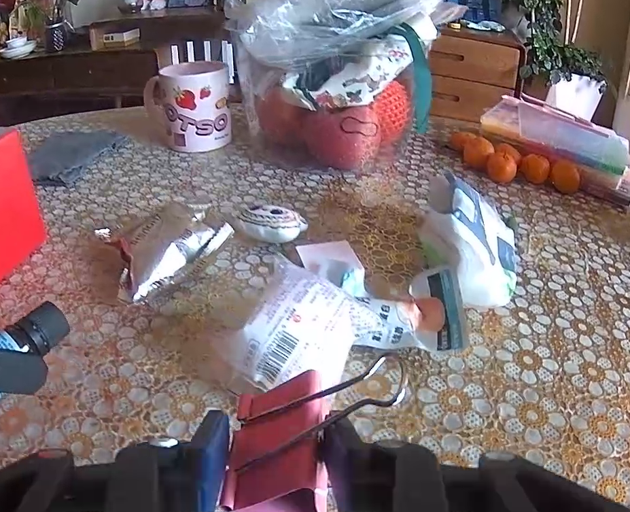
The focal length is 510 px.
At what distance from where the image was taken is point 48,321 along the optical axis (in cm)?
21.1

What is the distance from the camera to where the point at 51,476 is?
0.238 feet

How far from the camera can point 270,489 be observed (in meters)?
0.12

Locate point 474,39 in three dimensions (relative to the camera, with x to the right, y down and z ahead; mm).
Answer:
(535, -725, 1521)

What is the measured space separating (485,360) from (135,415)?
0.21 m

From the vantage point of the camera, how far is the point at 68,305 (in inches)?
13.22

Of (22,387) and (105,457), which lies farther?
(105,457)

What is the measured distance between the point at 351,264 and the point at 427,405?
11.6 centimetres

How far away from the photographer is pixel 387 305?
1.047 ft

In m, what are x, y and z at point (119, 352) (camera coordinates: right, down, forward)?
(-0.123, 0.060, 0.301)

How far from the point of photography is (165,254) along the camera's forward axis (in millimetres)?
336

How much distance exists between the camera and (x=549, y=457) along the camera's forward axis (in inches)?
9.59

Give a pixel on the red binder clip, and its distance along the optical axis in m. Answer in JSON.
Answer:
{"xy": [279, 466], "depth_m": 0.122}

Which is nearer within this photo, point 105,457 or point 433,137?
point 105,457

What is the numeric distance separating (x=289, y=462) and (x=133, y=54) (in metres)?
2.08

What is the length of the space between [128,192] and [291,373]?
0.32 meters

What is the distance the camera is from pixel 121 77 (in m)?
1.93

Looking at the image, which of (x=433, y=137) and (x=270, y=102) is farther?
(x=433, y=137)
